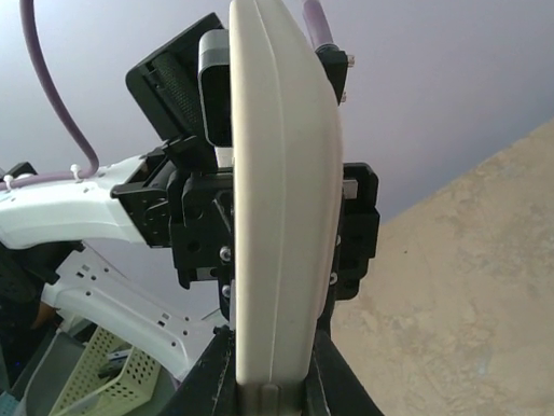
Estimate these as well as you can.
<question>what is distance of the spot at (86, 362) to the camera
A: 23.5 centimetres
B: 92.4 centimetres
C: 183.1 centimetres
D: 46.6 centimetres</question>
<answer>B: 92.4 centimetres</answer>
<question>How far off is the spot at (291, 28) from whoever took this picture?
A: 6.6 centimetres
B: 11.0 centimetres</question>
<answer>A: 6.6 centimetres</answer>
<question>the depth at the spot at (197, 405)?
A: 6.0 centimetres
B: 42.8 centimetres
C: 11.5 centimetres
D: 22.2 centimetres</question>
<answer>A: 6.0 centimetres</answer>
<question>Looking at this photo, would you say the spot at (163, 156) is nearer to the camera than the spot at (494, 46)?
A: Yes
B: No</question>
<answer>A: Yes</answer>
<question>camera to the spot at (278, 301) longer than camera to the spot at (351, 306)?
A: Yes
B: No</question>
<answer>B: No</answer>
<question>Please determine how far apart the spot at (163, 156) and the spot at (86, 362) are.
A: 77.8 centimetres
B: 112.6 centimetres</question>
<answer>A: 77.8 centimetres</answer>
